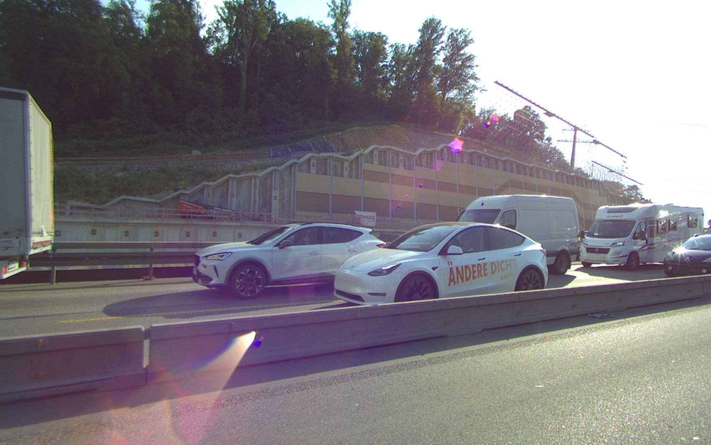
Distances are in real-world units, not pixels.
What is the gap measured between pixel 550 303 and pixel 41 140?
10.4 metres

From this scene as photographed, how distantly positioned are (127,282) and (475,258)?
318 inches

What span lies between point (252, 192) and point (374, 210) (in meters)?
15.1

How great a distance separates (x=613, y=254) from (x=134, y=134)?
68344mm

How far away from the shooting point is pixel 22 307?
705cm

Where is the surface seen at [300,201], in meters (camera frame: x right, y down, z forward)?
(-6.88, -2.52, 51.36)

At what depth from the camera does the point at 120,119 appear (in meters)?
65.5

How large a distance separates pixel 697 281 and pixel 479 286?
6572mm

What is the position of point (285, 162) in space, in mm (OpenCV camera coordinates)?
(-8627, -7164, 50869)

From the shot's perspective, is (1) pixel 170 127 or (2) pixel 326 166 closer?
(2) pixel 326 166

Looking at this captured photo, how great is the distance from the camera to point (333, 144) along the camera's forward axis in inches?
2664

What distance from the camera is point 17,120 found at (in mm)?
6759

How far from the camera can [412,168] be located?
63.1m

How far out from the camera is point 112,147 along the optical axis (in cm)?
6256

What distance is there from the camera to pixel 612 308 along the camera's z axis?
7722 mm

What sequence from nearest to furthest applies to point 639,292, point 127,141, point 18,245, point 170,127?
point 18,245
point 639,292
point 127,141
point 170,127

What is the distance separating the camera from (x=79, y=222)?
1448 inches

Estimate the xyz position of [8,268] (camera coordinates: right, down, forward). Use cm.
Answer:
(-630, 81, 769)

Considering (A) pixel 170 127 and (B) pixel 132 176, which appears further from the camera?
(A) pixel 170 127

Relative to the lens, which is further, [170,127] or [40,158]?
[170,127]

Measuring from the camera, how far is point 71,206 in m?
36.0

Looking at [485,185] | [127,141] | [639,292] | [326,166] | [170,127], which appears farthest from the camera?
[485,185]

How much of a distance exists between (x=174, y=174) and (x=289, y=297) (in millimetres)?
46028
